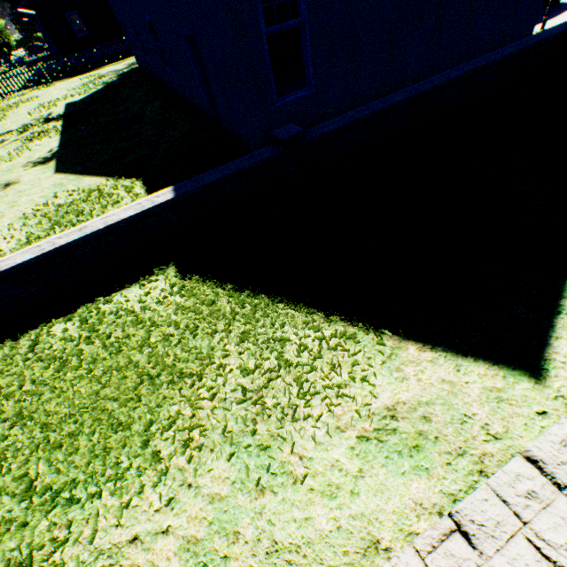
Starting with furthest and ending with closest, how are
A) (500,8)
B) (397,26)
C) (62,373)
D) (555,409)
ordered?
(500,8) → (397,26) → (62,373) → (555,409)

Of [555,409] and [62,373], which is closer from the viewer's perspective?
[555,409]

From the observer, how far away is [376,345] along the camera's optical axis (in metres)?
3.07

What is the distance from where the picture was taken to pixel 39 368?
3.67 metres

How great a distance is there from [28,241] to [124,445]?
5549 mm

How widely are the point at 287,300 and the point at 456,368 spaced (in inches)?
77.0

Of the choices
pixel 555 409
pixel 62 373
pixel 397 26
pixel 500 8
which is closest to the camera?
pixel 555 409

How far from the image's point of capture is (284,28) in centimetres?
568

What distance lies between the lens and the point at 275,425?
264cm

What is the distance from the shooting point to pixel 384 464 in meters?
2.37

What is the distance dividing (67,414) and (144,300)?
5.27ft

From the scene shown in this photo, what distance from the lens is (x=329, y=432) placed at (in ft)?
8.38

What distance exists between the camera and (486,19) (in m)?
7.66

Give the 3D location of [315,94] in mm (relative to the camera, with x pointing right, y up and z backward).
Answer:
(765, 4475, -6707)

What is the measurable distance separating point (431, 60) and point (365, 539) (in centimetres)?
1018

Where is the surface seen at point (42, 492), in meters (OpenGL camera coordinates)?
(-2.27, -1.97, -2.68)

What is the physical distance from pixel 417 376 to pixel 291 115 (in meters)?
6.40

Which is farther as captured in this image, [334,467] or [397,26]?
[397,26]

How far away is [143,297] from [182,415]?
2001 mm

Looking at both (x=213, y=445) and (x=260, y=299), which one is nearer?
(x=213, y=445)

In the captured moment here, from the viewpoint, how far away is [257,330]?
3.45 meters

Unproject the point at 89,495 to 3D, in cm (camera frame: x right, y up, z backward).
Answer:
(-176, -193, -257)

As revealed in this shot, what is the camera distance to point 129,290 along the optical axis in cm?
443
